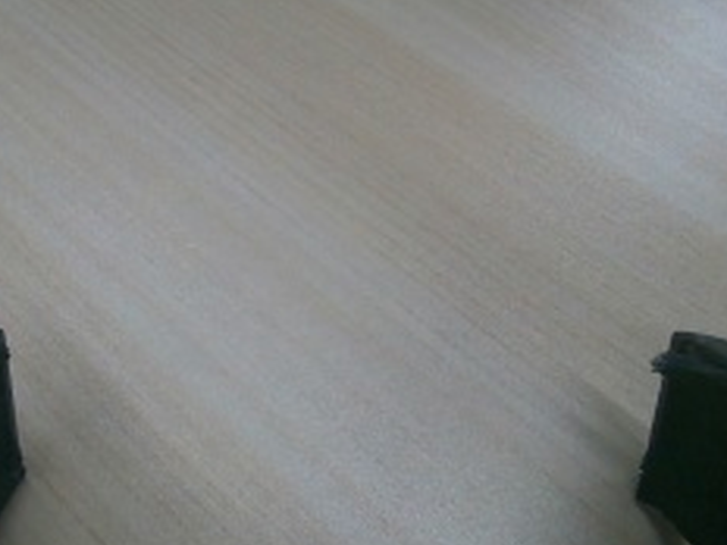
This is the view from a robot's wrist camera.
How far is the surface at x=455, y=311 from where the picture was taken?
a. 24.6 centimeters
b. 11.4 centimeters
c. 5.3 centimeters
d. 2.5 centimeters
b
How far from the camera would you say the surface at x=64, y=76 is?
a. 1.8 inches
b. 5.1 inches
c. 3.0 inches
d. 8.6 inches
b
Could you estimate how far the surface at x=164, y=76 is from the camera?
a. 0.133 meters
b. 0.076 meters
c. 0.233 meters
a
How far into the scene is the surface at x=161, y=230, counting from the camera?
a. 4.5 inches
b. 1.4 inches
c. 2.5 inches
a
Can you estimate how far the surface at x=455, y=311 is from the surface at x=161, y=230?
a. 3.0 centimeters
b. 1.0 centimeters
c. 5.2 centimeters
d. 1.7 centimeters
c
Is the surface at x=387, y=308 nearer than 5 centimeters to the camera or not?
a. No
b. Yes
a
